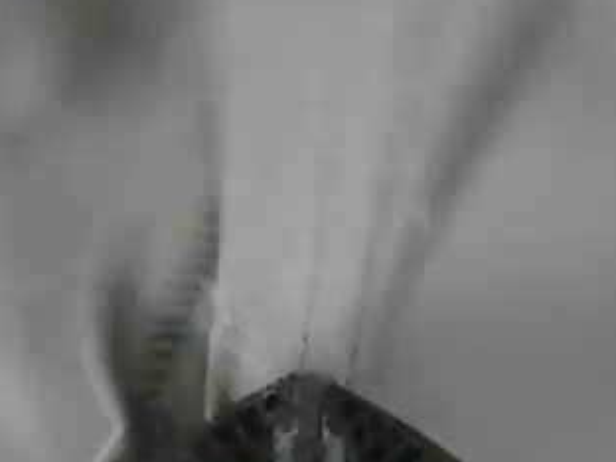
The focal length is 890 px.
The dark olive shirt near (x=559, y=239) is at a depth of 11.6 cm.
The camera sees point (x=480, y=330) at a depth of 12.2 cm.
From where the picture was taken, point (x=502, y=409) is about 12.7 cm away.
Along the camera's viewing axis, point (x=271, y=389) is 12.4 cm out.
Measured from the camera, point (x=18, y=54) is 11.8 cm away.
